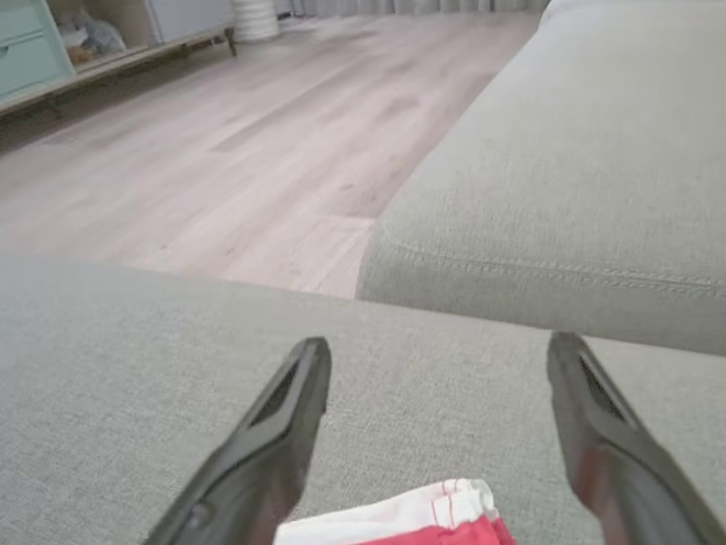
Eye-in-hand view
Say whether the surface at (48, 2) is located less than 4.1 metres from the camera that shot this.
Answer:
Yes
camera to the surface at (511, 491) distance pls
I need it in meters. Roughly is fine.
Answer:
0.2 metres
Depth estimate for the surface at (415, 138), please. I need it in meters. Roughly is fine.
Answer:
1.6 metres
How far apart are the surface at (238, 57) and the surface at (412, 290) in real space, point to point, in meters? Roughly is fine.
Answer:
2.9 metres
